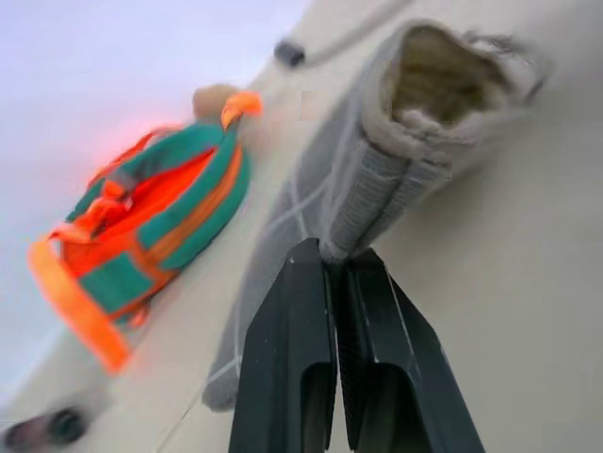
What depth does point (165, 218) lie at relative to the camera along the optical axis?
342 millimetres

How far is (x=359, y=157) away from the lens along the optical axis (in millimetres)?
61

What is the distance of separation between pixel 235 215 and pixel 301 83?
0.643 feet

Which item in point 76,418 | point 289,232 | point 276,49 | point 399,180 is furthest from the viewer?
point 276,49

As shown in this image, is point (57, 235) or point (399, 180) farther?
point (57, 235)

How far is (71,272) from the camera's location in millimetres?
348

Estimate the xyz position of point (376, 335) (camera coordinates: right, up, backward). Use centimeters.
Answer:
(1.3, -1.8, -6.2)

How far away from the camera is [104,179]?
397mm

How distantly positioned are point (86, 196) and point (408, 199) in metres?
0.42

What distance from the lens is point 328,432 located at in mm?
69

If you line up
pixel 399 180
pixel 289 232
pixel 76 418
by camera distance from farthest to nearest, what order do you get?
pixel 76 418, pixel 289 232, pixel 399 180

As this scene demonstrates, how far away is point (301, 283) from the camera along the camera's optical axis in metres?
0.07

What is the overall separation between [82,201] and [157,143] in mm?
104

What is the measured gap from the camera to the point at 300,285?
0.227 ft

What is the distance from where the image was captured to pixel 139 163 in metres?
0.40

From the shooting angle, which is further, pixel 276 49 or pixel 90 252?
pixel 276 49

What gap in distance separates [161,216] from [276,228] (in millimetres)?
225

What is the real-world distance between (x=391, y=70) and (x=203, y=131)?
0.37m

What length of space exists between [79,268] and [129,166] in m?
0.12

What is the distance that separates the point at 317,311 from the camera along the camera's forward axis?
6.5cm

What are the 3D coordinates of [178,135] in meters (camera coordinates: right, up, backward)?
(-0.134, 0.101, -0.407)

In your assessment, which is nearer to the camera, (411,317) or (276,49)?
(411,317)

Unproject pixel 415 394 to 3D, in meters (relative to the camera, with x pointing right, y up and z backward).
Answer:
(0.017, -0.025, -0.055)
